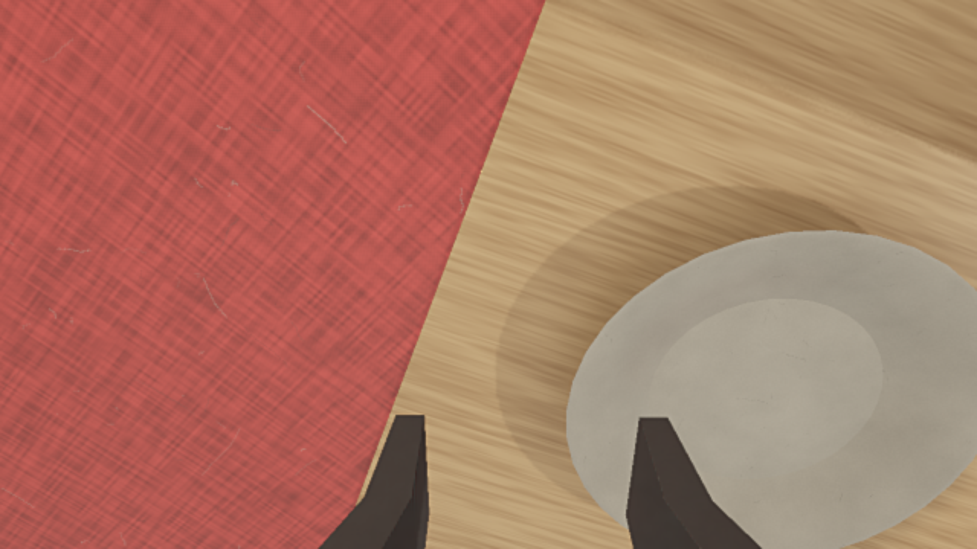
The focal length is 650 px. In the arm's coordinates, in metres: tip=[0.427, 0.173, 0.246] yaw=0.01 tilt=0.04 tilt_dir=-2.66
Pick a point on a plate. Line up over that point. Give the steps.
Plate: at (791, 385)
Spot straight below the gripper: (526, 150)
Gap right in the picture ≈ 0.131 m
Gap up in the picture ≈ -0.112 m
Picture right, in the arm's axes = (cos(yaw), sin(yaw)) = (cos(0.01), sin(0.01)) = (1.000, 0.010)
Picture up, in the arm's axes = (-sin(yaw), cos(yaw)) = (-0.010, 1.000)
Move = gap right * picture right + gap up * picture up = 0.131 * (1.000, 0.010) + (-0.112) * (-0.010, 1.000) = (0.132, -0.111) m
Target = tip + move = (0.427, 0.173) + (0.132, -0.111) = (0.559, 0.062) m
Distance to move = sqrt(0.132^2 + (-0.111)^2) = 0.172 m
Lined up already (within 0.02 m)? 0.172 >= 0.02, so no
